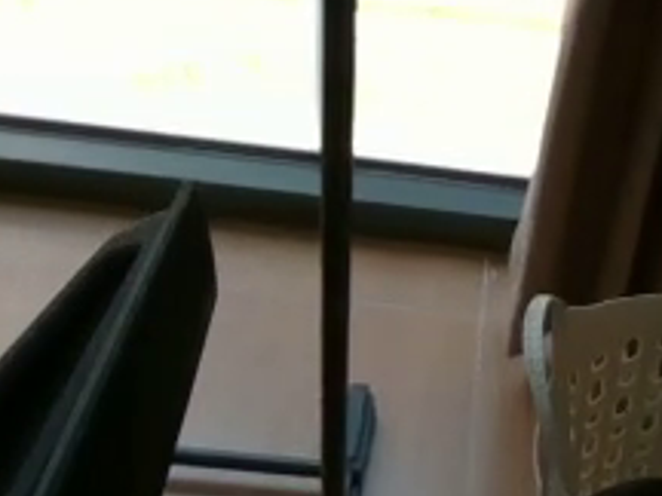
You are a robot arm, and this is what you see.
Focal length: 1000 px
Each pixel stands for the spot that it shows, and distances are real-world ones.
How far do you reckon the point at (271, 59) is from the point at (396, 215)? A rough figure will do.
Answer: 0.3m
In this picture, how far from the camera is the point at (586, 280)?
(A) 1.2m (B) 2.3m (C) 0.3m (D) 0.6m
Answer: (A) 1.2m
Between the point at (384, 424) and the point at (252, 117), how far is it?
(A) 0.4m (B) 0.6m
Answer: (B) 0.6m
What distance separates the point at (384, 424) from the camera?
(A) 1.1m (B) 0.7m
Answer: (A) 1.1m
